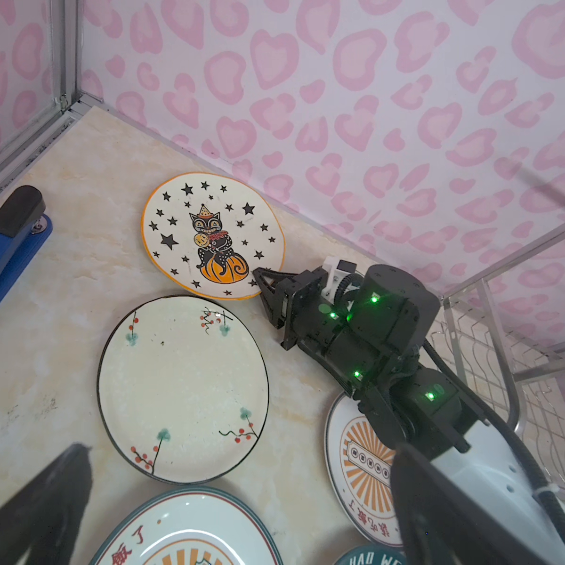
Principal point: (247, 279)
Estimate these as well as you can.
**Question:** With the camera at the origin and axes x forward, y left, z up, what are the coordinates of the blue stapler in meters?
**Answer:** (0.333, 0.230, 0.048)

